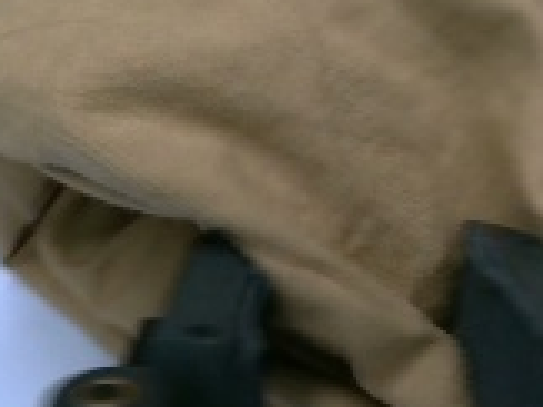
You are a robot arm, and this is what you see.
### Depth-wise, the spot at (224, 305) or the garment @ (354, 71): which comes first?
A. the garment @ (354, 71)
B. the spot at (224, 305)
B

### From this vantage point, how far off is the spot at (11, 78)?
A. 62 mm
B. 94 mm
B

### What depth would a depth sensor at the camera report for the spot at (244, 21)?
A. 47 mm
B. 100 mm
B

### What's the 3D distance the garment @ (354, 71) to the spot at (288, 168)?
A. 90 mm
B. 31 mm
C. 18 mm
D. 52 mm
C

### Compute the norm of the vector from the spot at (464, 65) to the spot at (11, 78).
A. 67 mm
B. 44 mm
A

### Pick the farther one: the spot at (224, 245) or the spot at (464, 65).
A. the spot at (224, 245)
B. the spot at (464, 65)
B

